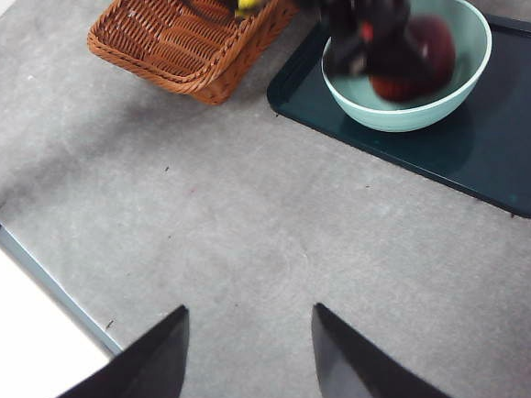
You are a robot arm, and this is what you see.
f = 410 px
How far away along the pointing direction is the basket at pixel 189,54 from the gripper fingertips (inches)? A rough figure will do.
That'd be 16 inches.
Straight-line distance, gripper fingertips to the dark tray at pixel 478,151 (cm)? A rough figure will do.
I'd put it at 27 centimeters.
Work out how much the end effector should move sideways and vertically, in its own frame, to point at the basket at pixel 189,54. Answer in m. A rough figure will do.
Go 0.07 meters left and 0.08 meters up.
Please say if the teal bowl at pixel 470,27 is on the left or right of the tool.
Right, I think.
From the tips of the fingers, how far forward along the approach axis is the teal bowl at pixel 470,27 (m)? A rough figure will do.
Still 0.23 meters.
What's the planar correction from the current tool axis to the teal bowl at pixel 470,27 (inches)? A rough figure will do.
You'd move 6 inches right and 4 inches up.
